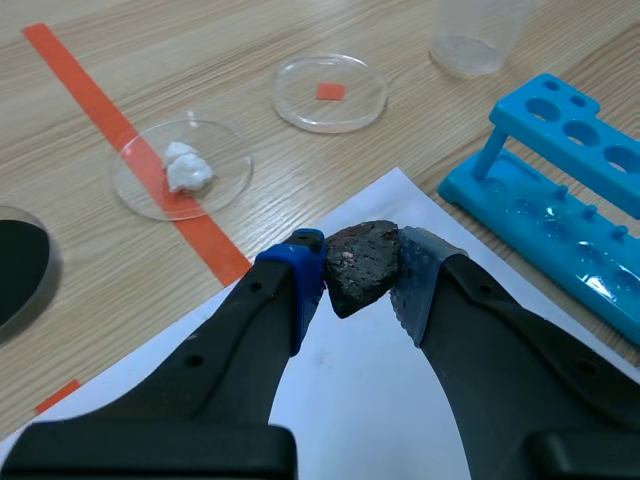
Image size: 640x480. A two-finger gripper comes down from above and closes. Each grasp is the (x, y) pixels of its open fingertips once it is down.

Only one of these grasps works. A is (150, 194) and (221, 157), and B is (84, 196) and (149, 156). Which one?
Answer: A

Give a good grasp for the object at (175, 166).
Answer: [[160, 148], [213, 198]]

